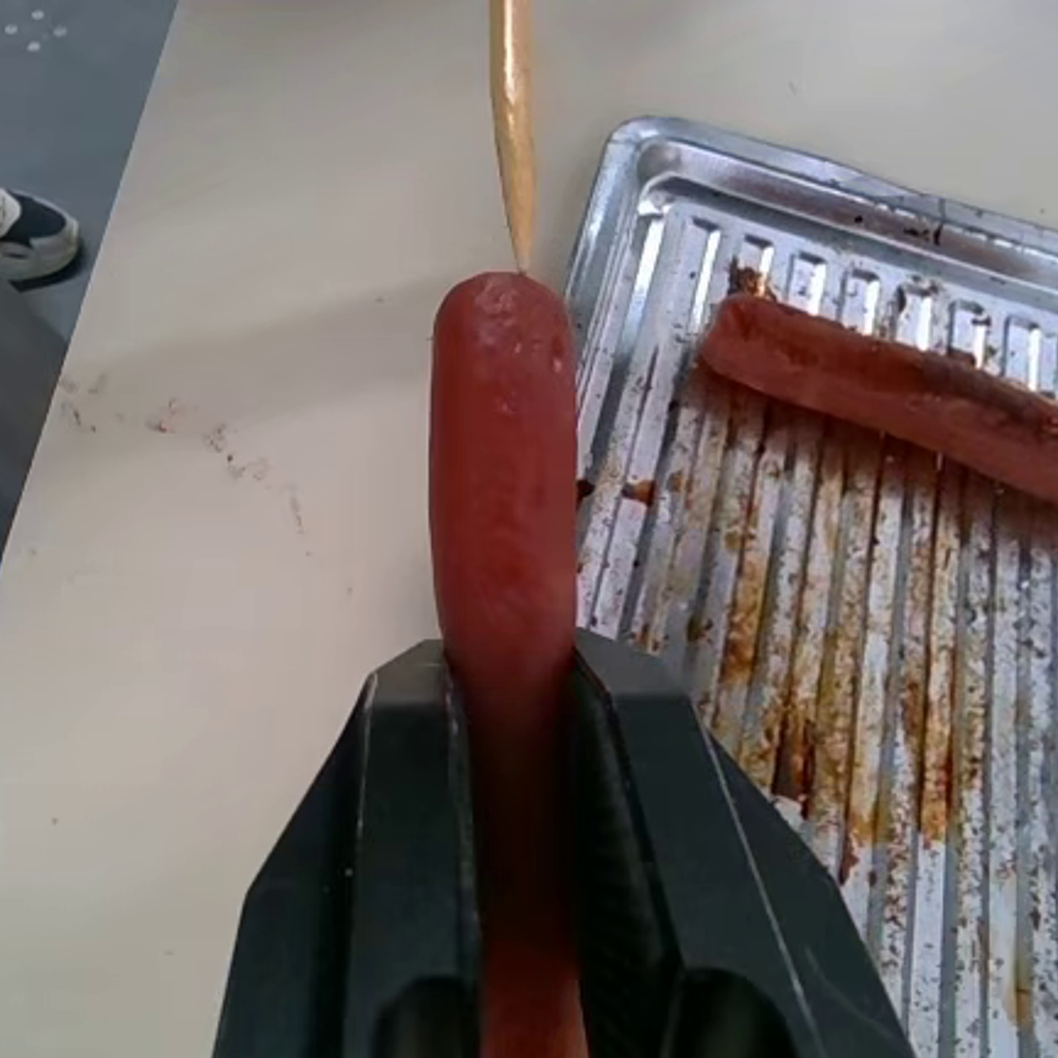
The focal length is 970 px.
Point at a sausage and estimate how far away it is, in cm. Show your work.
Location: (909, 393)
Edge pixels: (926, 446), (959, 361)
Size in the image = √((959 - 926)² + (446 - 361)²) = 91 px
Physical size ≈ 1.7 cm
Distance = focal length × physical size / size in the image = 970 × 1.7 / 91 = 18.1 cm
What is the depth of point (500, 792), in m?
0.085
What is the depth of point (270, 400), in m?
0.198
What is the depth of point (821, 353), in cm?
19.4
